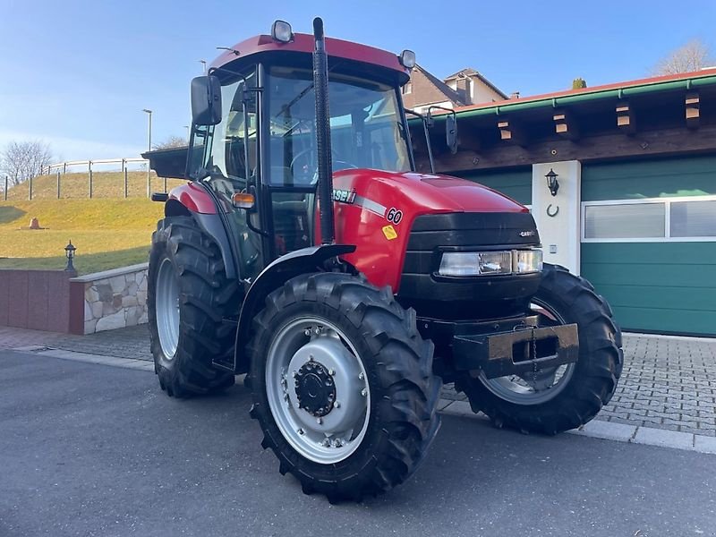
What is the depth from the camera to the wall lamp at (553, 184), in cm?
828.9
